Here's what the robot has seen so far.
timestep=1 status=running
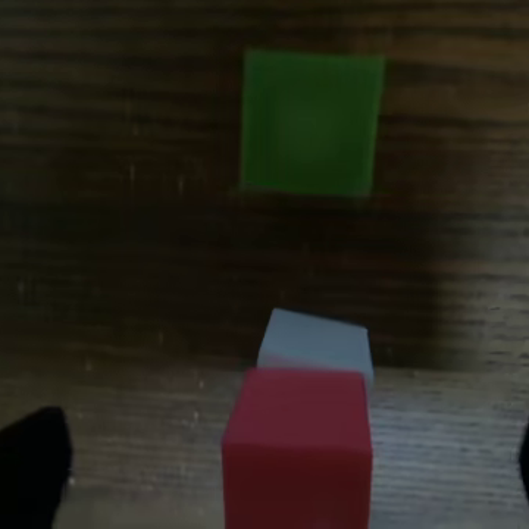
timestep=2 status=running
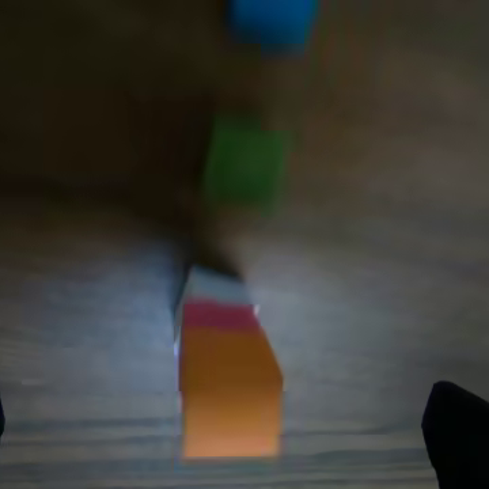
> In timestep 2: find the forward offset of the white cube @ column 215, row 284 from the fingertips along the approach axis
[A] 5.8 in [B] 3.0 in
[B]
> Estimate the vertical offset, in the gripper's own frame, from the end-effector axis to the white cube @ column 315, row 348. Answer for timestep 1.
0.3 in up
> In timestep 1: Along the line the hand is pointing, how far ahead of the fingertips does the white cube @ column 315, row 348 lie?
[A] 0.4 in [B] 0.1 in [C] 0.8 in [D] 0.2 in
[C]
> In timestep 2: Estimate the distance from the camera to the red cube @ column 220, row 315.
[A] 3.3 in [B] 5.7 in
[B]
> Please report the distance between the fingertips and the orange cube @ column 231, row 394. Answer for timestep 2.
0.5 in
